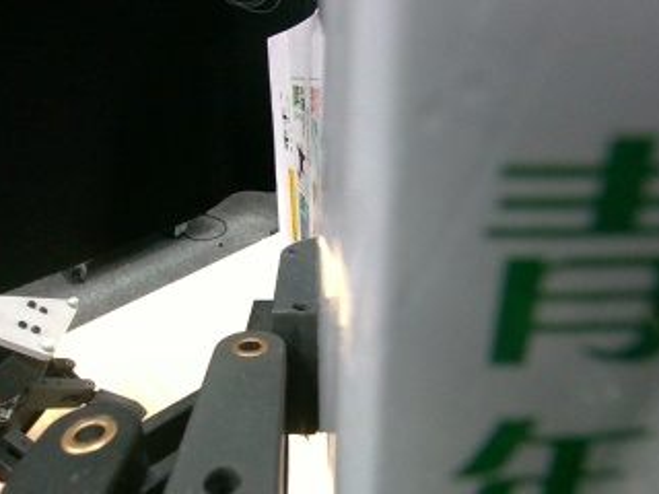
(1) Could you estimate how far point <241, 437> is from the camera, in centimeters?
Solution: 6.0 cm.
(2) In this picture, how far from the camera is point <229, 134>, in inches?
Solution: Looks like 61.7 in.
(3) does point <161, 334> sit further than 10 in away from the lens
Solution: yes
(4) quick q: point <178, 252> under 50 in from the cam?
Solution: no
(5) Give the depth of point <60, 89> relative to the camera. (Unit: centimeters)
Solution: It's 110.7 cm away.
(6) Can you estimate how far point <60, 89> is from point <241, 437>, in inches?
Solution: About 51.7 in, straight-line.
